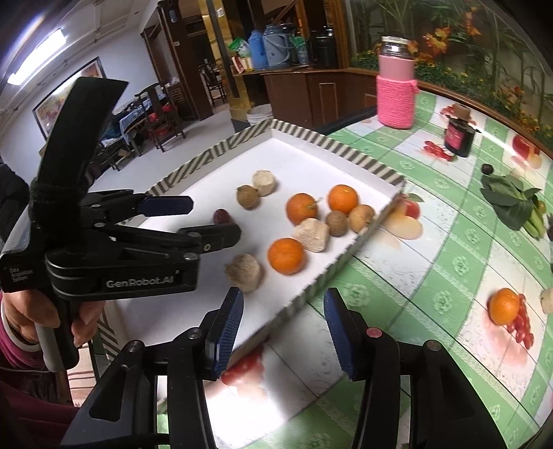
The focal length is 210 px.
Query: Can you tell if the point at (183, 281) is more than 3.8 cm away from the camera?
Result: Yes.
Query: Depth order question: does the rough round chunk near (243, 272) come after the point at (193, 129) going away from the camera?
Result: No.
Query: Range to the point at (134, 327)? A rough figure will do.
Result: I'd estimate 16 cm.
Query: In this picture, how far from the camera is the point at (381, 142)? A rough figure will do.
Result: Looks like 30 cm.
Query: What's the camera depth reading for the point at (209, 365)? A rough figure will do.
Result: It's about 6 cm away.
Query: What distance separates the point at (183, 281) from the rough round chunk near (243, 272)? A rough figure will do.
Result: About 8 cm, straight-line.
